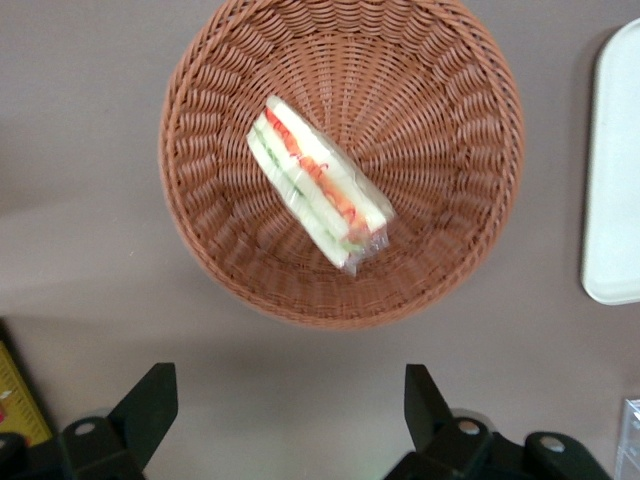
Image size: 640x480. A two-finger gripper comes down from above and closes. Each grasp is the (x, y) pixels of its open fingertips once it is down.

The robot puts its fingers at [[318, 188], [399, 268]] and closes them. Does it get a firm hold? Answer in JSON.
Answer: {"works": false, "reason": "slips"}

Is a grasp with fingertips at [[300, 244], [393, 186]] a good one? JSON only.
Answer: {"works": true}

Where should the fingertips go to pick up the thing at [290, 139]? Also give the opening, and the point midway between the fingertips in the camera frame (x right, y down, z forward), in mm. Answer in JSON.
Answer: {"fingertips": [[309, 246], [377, 177]], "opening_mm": 70, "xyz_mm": [14, -23, 278]}

